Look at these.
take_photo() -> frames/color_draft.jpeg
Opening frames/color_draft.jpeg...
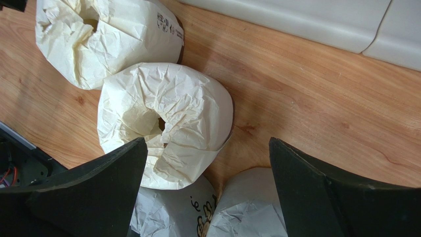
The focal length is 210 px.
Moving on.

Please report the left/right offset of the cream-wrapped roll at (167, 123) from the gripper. left 3.0 cm
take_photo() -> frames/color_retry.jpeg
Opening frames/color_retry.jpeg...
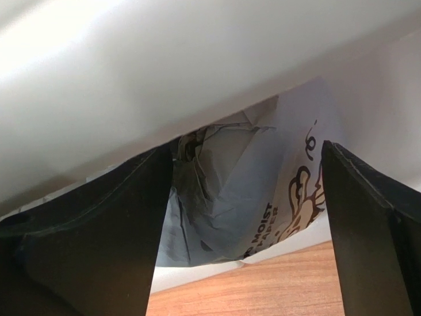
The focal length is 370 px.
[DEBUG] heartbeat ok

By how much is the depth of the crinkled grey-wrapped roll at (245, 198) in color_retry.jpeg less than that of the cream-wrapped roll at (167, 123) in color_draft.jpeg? 2.8 cm
